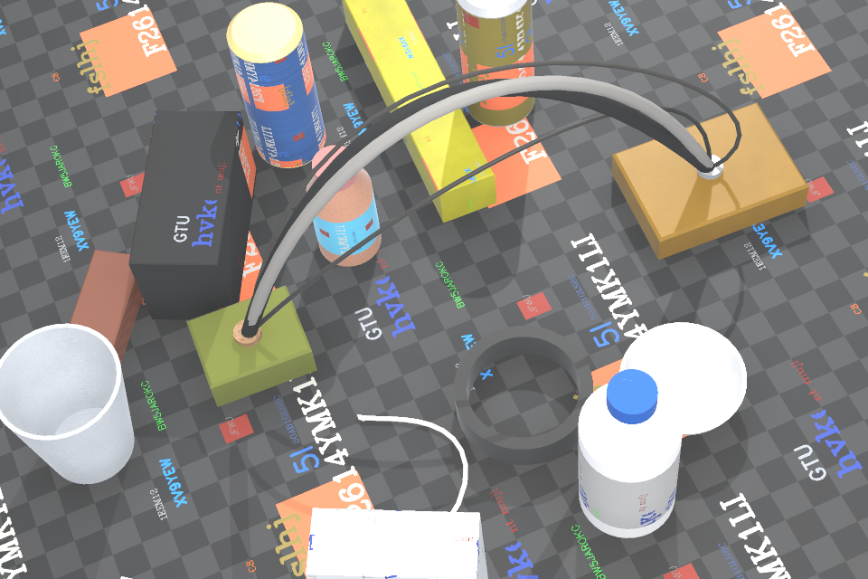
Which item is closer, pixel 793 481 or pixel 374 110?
pixel 793 481

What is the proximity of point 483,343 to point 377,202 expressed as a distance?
157 mm

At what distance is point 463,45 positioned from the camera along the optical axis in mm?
1230

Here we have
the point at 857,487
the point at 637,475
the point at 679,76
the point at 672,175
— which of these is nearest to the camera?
the point at 637,475

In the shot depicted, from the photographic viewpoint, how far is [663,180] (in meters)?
1.23

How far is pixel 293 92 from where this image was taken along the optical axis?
47.81 inches

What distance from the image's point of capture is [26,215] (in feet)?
4.22

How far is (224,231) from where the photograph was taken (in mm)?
1181

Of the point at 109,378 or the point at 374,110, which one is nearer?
the point at 109,378

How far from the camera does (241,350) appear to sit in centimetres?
117.7

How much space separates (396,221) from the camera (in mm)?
1133

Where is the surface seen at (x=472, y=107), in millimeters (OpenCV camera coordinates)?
(29, -136, 1285)

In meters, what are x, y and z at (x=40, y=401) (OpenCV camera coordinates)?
(-0.265, 0.075, 1.160)

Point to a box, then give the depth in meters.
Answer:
[193, 213], 1.183 meters

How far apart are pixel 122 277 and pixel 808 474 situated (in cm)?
49.1

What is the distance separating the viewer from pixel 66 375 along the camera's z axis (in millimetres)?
1162

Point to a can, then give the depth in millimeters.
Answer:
[277, 83], 1199 millimeters

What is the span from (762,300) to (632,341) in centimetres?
9.6

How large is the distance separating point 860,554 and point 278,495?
1.248 ft
